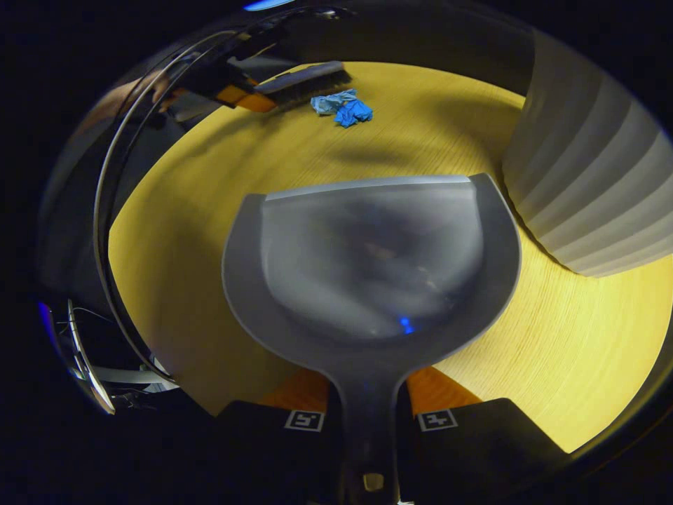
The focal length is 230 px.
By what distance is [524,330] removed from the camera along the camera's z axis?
0.352 feet

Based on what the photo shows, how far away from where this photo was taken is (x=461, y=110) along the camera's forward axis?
20.7cm

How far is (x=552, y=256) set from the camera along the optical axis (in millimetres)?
119

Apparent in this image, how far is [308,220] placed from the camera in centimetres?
17.0

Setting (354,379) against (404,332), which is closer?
(354,379)

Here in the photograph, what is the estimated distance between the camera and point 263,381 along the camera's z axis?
0.147 metres

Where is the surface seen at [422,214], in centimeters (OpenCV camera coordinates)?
(6.0, -3.1, 14.9)

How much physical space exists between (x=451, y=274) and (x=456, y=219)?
4.6 cm

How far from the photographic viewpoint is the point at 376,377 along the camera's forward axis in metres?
0.093

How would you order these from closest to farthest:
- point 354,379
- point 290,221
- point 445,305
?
point 354,379
point 445,305
point 290,221

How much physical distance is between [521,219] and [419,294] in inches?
4.66

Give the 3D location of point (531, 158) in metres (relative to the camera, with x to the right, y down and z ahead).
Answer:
(0.133, -0.079, 0.099)

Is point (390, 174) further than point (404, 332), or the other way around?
point (390, 174)

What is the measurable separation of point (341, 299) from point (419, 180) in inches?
4.48

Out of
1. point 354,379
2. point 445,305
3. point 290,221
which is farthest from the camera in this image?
point 290,221

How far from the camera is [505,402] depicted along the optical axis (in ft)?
0.162

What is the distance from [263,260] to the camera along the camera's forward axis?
170mm

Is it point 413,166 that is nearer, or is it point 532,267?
point 532,267

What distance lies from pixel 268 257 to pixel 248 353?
92mm

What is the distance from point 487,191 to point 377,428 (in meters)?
0.179

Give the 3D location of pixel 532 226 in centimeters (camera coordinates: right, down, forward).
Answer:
(14.9, -2.5, 12.3)

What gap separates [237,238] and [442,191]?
0.158 m

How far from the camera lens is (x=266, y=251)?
172mm
